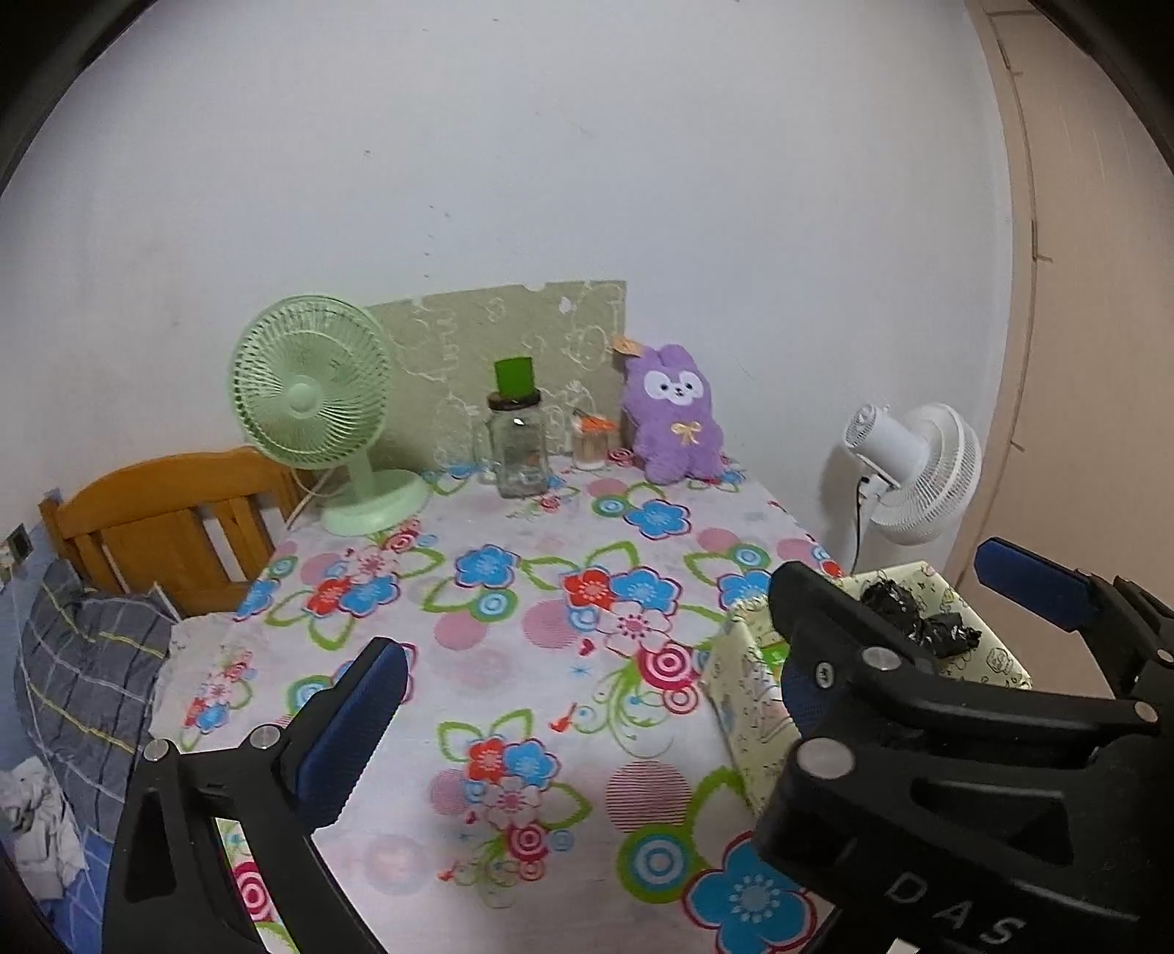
- Would a 20 cm slot accommodate the purple plush rabbit @ (666,392) widthwise?
- yes
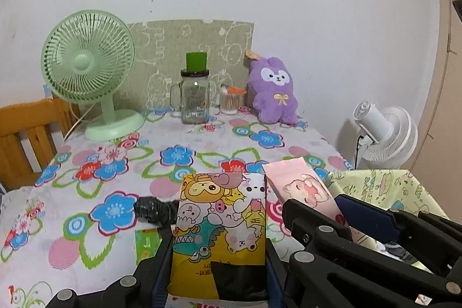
- Would a 6 cm slot accommodate the yellow cartoon tissue pack @ (218,260) widthwise?
- yes
